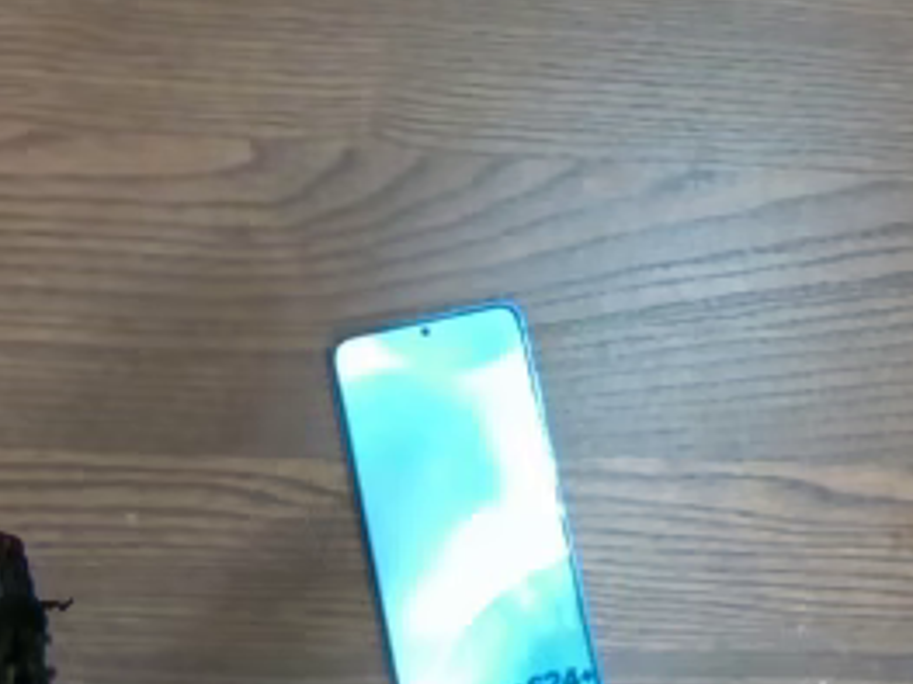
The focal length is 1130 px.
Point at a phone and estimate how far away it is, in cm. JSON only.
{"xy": [439, 404], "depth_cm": 43.3}
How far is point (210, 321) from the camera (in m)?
0.436
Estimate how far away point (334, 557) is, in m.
0.427
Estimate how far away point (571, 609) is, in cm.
42.7
